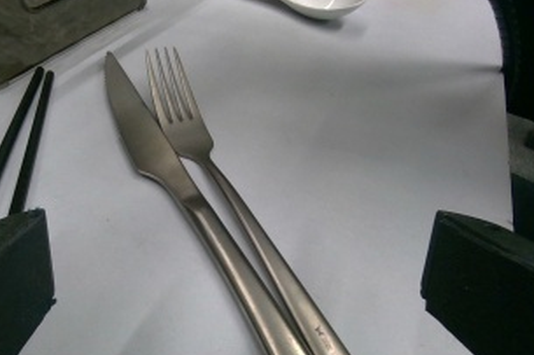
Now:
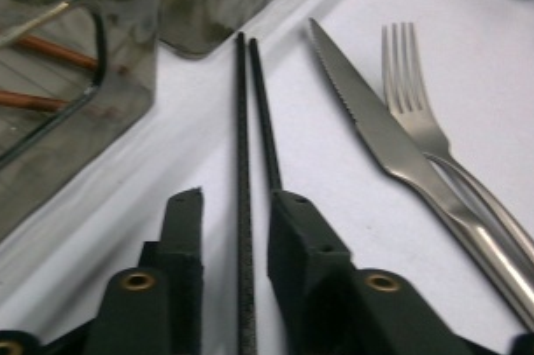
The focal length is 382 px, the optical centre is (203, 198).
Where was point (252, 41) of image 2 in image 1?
[49, 73]
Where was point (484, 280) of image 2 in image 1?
[207, 258]
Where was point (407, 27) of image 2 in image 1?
[169, 50]
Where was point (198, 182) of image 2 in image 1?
out of view
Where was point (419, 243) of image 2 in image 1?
[153, 231]
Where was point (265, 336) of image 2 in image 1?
out of view
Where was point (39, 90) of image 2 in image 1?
out of view
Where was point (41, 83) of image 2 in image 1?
out of view
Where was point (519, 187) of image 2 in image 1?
[271, 179]
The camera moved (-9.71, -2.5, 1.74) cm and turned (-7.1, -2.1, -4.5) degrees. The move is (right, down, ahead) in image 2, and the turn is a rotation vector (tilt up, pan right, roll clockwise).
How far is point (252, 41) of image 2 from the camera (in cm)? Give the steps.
Same point in image 1: (49, 73)
Lens distortion: small
Without the rotation = (49, 73) rotated by (7.1, 2.1, 4.5) degrees = (70, 8)
Shift in x = 70 − 252 = -182 px
Pixels from centre = 70 − 203 = -133 px
Depth = (focal length × move right − pixels from centre × move ahead) ÷ shift = (382 × (-9.71) − (-133) × 1.74) ÷ (-182) = (-3709.22 − (-231.42)) ÷ (-182) = -3477.8 ÷ (-182) = 19.1 cm
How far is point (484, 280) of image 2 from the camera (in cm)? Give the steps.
Same point in image 1: (207, 258)
Lens distortion: small
Without the rotation = (207, 258) rotated by (7.1, 2.1, 4.5) degrees = (218, 211)
Shift in x = 218 − 484 = -266 px
Pixels from centre = 218 − 203 = 15 px
Depth = (focal length × move right − pixels from centre × move ahead) ÷ shift = (382 × (-9.71) − 15 × 1.74) ÷ (-266) = (-3709.22 − 26.1) ÷ (-266) = -3735.32 ÷ (-266) = 14.0 cm
